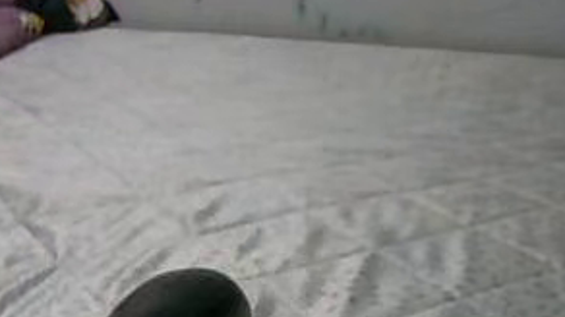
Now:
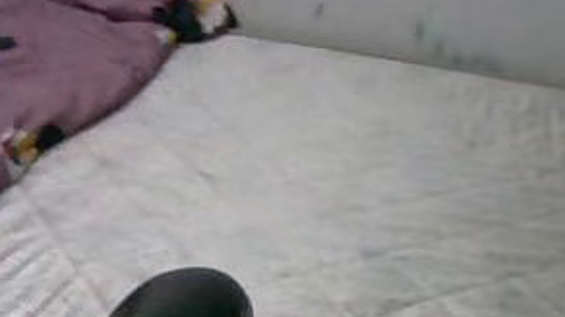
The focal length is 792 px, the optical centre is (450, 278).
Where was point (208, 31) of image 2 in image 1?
[81, 22]
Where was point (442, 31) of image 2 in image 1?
[324, 5]
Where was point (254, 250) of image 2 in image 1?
[57, 154]
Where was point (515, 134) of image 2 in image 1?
[389, 77]
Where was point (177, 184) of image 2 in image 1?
out of view
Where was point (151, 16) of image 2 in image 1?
[14, 1]
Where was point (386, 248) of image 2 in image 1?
[209, 149]
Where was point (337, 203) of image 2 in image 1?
[169, 123]
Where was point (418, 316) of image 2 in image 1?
[225, 192]
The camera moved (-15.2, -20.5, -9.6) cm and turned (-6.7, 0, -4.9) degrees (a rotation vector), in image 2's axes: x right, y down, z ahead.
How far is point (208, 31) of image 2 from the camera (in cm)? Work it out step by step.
Same point in image 1: (81, 22)
Lens distortion: small
Corrected for the turn = (81, 22) rotated by (6.7, 0, 4.9) degrees = (91, -118)
Disparity in y = -118 - 31 = -149 px
Pixels from centre = -118 - 278 = -396 px
Depth = (focal length * move down - pixels from centre * move ahead) / disparity = (792 * (-20.5) - (-396) * (-9.6)) / (-149) = (-16236 - 3801.6) / (-149) = -20037.6 / (-149) = 134.5 cm
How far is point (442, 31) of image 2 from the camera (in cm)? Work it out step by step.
Same point in image 1: (324, 5)
Lens distortion: small
Corrected for the turn = (324, 5) rotated by (6.7, 0, 4.9) degrees = (347, -114)
Disparity in y = -114 - 31 = -145 px
Pixels from centre = -114 - 278 = -392 px
Depth = (focal length * move down - pixels from centre * move ahead) / disparity = (792 * (-20.5) - (-392) * (-9.6)) / (-145) = (-16236 - 3763.2) / (-145) = -19999.2 / (-145) = 137.9 cm
